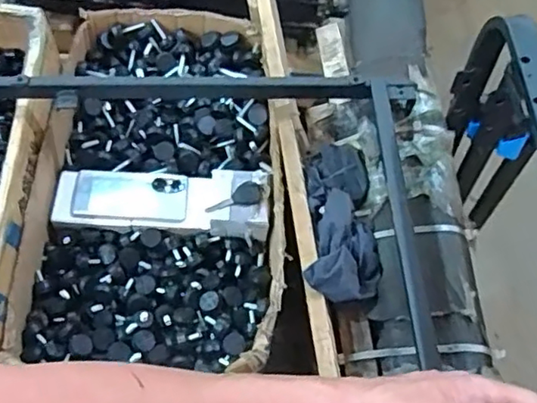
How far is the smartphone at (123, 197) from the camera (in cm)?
85.7
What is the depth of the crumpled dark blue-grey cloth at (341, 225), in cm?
73.8
